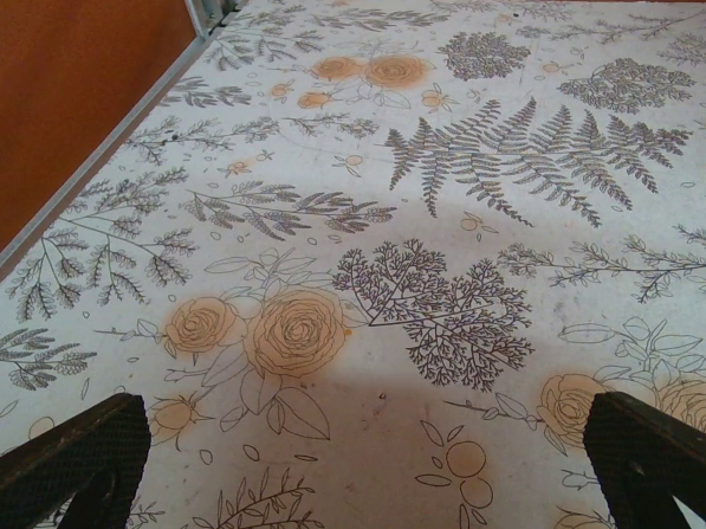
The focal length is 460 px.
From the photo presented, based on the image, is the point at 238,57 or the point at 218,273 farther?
the point at 238,57

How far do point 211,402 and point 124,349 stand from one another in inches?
1.85

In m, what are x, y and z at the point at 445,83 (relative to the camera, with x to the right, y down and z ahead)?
(0.057, -0.112, 0.283)

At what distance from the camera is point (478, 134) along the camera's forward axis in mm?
249

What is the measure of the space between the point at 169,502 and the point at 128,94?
33.5cm

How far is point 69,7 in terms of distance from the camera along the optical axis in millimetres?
310

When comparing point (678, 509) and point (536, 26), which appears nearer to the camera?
point (678, 509)

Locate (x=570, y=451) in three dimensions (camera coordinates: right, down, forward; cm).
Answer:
(6.9, 6.0, 14.6)

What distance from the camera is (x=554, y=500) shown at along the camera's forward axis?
5.45 inches

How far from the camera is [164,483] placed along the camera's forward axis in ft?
0.502

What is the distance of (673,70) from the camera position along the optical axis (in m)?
0.269

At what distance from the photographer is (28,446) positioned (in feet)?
0.230

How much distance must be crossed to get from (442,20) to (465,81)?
3.32 inches

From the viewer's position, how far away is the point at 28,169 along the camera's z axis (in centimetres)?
29.8

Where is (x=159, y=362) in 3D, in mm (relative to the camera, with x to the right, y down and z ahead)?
(-76, 38, 182)

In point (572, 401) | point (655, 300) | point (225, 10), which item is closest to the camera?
point (572, 401)

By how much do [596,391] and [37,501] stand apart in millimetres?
158

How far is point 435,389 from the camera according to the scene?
0.164 meters

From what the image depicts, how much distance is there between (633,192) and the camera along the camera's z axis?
0.212 meters

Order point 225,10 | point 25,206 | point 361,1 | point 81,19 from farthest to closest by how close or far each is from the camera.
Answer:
point 225,10 → point 361,1 → point 81,19 → point 25,206

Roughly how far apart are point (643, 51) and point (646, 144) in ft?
0.318

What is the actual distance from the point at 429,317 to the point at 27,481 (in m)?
0.140
